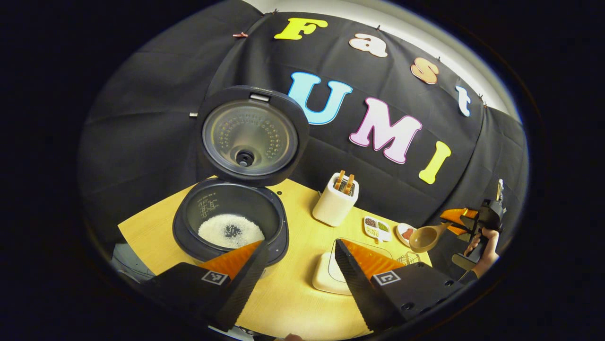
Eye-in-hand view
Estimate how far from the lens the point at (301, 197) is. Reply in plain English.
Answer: It's 70.5 centimetres away.
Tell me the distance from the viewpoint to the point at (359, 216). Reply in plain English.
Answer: The depth is 69.2 centimetres.
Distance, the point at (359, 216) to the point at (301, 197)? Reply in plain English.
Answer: About 31.4 centimetres.
